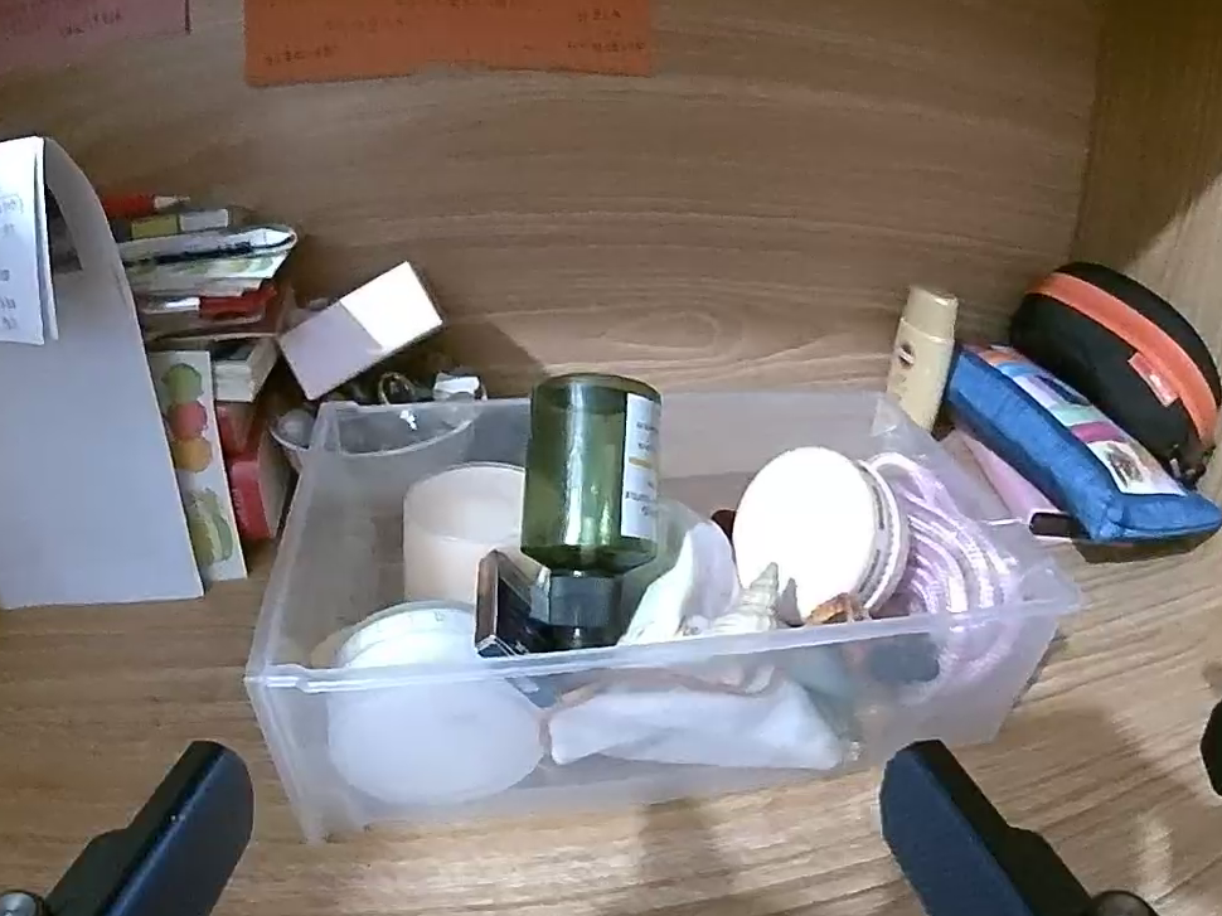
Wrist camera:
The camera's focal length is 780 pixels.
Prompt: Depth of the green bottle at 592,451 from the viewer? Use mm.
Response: 219 millimetres.

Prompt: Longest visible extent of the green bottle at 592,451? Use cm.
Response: 6 centimetres.

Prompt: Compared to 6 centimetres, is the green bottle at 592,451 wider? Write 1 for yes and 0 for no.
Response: 0

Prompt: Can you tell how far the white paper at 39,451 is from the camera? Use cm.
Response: 28 centimetres.

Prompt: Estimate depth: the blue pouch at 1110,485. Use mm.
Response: 317 millimetres.

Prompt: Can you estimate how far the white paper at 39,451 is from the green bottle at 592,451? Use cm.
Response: 24 centimetres.

